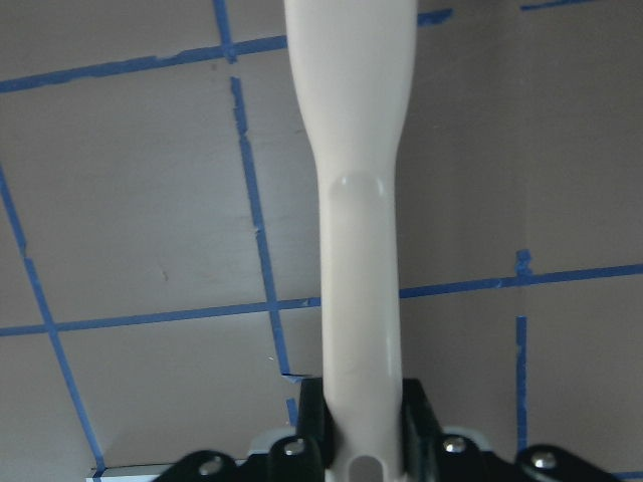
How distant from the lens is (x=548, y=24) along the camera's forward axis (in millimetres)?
362

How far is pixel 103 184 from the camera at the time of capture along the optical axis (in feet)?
1.420

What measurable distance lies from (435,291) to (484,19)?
0.236 metres

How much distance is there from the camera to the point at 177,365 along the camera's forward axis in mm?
496

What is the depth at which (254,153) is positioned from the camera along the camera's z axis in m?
0.414

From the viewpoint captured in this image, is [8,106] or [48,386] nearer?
[8,106]

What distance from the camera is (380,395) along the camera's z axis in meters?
0.138

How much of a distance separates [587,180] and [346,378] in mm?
357

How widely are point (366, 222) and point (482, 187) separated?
0.987 ft

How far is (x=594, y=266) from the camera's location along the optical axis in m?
0.433

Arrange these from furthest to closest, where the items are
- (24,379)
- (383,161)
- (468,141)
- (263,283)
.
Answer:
(24,379)
(263,283)
(468,141)
(383,161)

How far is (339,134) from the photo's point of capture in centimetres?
14.1

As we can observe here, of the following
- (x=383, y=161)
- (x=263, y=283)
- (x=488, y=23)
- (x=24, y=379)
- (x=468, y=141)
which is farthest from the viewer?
(x=24, y=379)

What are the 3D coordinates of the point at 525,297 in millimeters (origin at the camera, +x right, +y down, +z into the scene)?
(185, 52, 443)

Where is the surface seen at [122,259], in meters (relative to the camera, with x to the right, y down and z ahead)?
(-0.202, 0.017, 0.459)

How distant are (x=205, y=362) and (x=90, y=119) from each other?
259 mm

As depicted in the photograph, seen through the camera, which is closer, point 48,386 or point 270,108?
point 270,108

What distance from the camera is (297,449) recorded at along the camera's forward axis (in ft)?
0.361

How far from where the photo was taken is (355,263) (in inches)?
5.50

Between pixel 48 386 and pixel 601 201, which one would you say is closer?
pixel 601 201

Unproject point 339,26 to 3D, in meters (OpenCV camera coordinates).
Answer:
(0.003, -0.063, 0.136)

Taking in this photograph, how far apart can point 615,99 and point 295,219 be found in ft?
0.934

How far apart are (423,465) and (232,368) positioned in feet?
1.331
